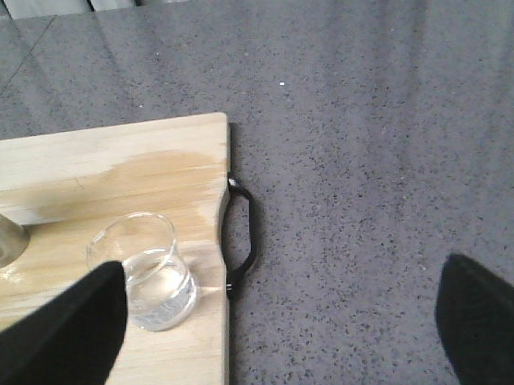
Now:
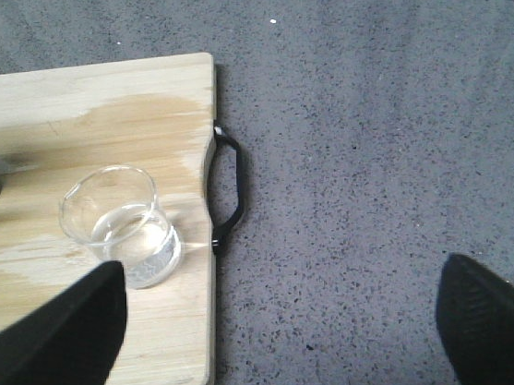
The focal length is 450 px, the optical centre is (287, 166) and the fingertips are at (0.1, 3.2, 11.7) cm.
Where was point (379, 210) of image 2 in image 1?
[386, 254]
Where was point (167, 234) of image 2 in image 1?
[184, 279]
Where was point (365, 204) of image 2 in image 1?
[373, 249]
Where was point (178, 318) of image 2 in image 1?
[194, 360]
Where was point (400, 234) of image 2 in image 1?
[407, 276]
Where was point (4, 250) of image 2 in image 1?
[31, 296]
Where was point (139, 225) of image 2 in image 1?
[158, 269]
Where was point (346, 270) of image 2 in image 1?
[355, 312]
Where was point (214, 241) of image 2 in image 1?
[228, 285]
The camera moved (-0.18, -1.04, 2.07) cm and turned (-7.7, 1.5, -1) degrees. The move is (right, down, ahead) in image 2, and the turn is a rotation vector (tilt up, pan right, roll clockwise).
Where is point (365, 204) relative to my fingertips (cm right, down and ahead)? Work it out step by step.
In image 1: (373, 249)
Lens distortion: small, but the shift is too small to rely on once the turn is undone
Depth: about 31.2 cm
Right of the camera = (x - centre x) * depth / focal length = (365 - 287) * 31.2 / 450 = 5.4 cm
Down from the camera = (y - centre y) * depth / focal length = (204 - 166) * 31.2 / 450 = 2.6 cm
From the fingertips = (right, down, depth) - fingertips = (5.4, 2.6, 31.2) - (0.1, 3.2, 11.7) = (5.3, -0.6, 19.5) cm
Between the fingers? no
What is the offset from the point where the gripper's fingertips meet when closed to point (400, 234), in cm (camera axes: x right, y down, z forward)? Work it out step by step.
In image 1: (407, 276)
Lens distortion: small
Corrected for the turn = (407, 276) rotated by (7.7, -1.5, 1) degrees = (390, 215)
Shift in y = 215 - 234 = -19 px
Pixels from centre = 215 - 166 = 49 px
Depth = (focal length * move down - pixels from centre * move ahead) / shift = (450 * (-1.04) - 49 * 2.07) / (-19) = (-468 - 101.43) / (-19) = -569.43 / (-19) = 30.0 cm
Right of the camera = (x - centre x) * depth / focal length = (400 - 287) * 30.0 / 450 = 7.5 cm
Down from the camera = (y - centre y) * depth / focal length = (234 - 166) * 30.0 / 450 = 4.5 cm
From the fingertips = (right, down, depth) - fingertips = (7.5, 4.5, 30.0) - (0.1, 3.2, 11.7) = (7.4, 1.3, 18.3) cm
Between the fingers? no
